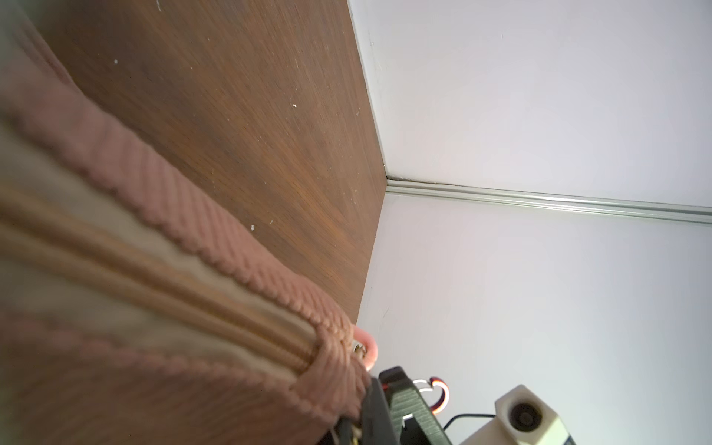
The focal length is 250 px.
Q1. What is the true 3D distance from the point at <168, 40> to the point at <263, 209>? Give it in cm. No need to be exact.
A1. 13

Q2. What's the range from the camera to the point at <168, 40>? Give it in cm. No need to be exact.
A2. 15

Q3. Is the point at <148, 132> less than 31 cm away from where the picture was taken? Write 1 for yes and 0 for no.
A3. 1

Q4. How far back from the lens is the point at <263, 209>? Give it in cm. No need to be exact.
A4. 25

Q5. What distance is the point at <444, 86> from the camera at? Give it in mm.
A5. 451

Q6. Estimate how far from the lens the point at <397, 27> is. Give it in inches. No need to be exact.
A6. 15

